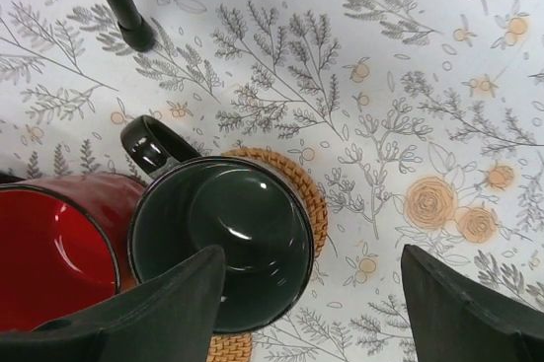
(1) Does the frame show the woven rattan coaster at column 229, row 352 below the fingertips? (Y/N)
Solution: Y
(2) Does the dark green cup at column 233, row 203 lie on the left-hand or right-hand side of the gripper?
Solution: left
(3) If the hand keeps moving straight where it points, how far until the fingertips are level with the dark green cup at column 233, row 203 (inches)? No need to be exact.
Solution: 4 in
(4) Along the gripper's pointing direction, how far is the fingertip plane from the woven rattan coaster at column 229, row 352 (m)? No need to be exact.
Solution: 0.02 m
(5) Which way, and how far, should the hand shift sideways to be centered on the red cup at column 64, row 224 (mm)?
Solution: left 168 mm
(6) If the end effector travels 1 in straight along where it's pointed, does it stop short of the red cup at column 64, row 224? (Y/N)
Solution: Y
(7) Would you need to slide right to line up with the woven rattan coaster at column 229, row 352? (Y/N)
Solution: N
